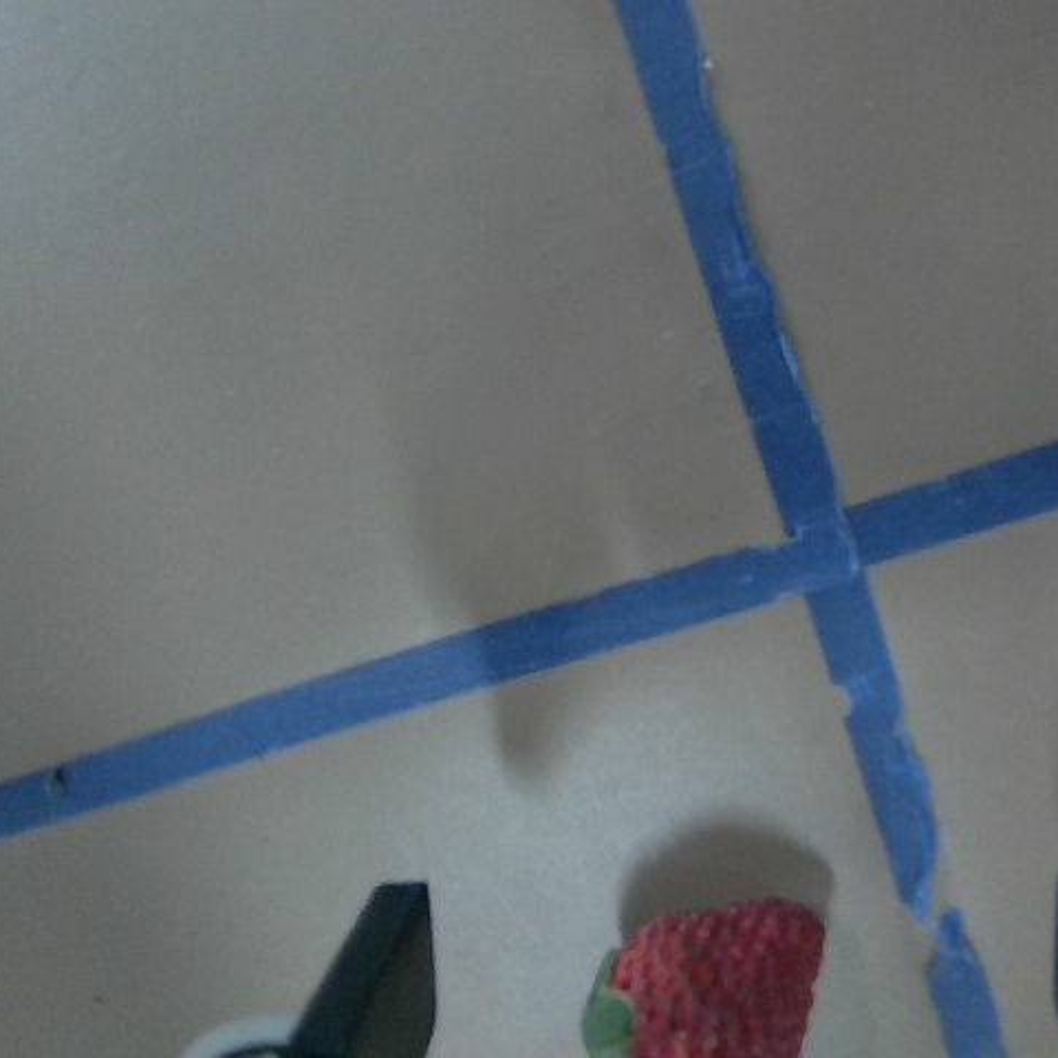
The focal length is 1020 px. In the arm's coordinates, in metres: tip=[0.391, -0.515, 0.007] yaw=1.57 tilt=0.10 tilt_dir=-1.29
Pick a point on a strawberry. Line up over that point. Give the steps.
Strawberry: at (708, 981)
Where the gripper would land: (737, 901)
Offset right in the image ≈ -0.004 m
Offset up in the image ≈ -0.006 m
Image right, in the arm's axes = (cos(yaw), sin(yaw)) = (cos(1.57), sin(1.57)) = (0.001, 1.000)
Image up, in the arm's axes = (-sin(yaw), cos(yaw)) = (-1.000, 0.001)
Move = offset right × image right + offset up × image up = -0.004 × (0.001, 1.000) + (-0.006) × (-1.000, 0.001) = (0.006, -0.004) m
Target = tip + move = (0.391, -0.515) + (0.006, -0.004) = (0.397, -0.519) m
Length of the move = √(0.006² + (-0.004)²) = 0.007 m
Lined up to begin with (within 0.02 m)? 0.007 < 0.02, so yes
